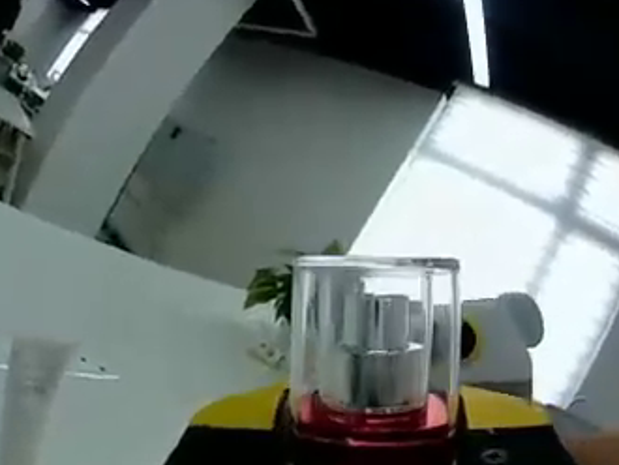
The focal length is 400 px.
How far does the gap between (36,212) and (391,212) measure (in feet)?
8.090

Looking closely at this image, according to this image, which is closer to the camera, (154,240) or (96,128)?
(96,128)

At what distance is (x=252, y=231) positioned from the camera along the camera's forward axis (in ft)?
9.723

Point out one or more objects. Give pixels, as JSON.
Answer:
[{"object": "standing tube", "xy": [30, 405]}]

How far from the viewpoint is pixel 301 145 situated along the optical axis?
302.4cm

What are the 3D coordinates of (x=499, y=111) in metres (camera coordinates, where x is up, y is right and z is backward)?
(0.877, 1.371, -2.550)

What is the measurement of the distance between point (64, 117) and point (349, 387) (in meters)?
2.751

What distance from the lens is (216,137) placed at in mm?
3335

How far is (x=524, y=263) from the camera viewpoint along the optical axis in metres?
2.236

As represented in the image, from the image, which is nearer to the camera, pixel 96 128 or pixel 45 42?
pixel 96 128

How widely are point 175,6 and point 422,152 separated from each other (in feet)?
6.716

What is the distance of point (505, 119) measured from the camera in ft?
8.261

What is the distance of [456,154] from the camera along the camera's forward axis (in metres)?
2.588

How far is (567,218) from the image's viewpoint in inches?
86.36

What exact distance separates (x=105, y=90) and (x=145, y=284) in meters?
1.848

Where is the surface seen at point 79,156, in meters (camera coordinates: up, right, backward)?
(0.480, -1.576, -2.335)

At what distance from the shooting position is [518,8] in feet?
6.105
